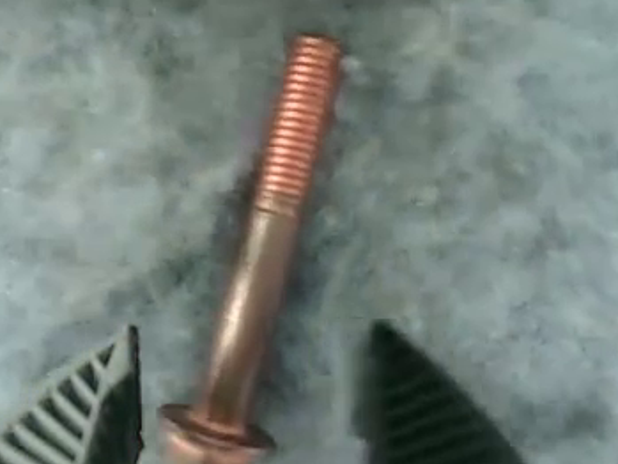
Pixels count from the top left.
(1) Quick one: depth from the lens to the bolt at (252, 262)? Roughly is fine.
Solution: 5 in, roughly.
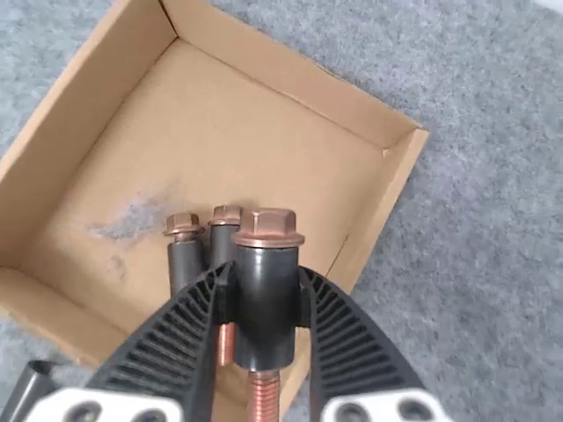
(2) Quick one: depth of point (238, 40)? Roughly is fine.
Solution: 8 in, roughly.
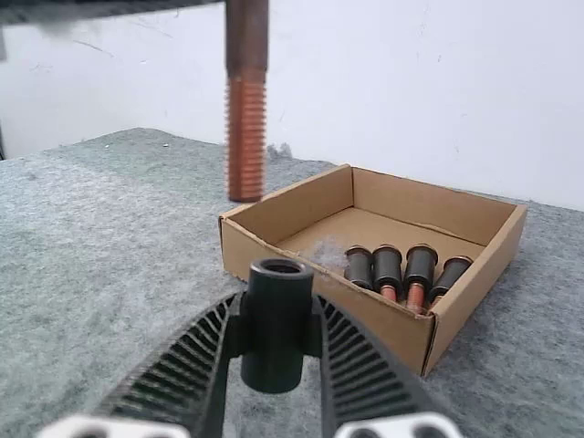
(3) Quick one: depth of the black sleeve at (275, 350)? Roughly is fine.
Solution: 5 in, roughly.
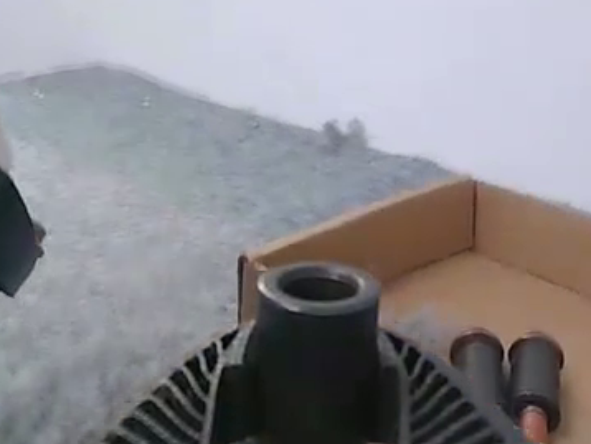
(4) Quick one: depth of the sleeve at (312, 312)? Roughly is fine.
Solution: 4 in, roughly.
